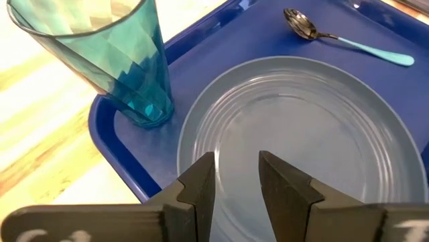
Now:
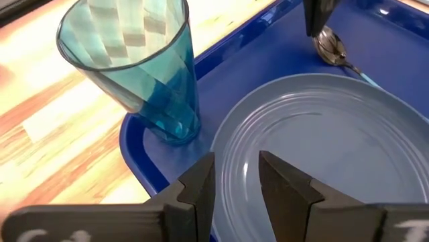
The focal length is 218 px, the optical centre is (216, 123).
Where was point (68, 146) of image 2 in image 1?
[32, 130]
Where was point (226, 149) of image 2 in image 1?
[198, 131]
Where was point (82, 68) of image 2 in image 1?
[37, 36]
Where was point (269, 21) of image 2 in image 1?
[243, 5]
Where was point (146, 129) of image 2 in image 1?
[117, 111]
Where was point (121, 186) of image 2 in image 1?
[90, 170]
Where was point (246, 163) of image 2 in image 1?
[217, 148]
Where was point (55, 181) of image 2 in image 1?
[17, 167]
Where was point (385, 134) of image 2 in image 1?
[349, 116]
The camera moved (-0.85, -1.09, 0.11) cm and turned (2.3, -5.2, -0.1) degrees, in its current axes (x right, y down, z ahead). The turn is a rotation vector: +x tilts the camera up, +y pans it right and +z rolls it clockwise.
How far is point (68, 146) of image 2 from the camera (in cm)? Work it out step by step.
Match in image 1: (32, 130)
Lens distortion: small
Corrected for the turn = (32, 130) rotated by (-2.3, 5.2, 0.1) degrees = (63, 138)
Disparity in y = 138 - 146 = -8 px, too small to triangulate
Depth ~ 29.3 cm
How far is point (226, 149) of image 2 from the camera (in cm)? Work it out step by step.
Match in image 1: (198, 131)
Lens distortion: small
Corrected for the turn = (198, 131) rotated by (-2.3, 5.2, 0.1) degrees = (218, 140)
Disparity in y = 140 - 149 = -9 px, too small to triangulate
Depth ~ 24.6 cm
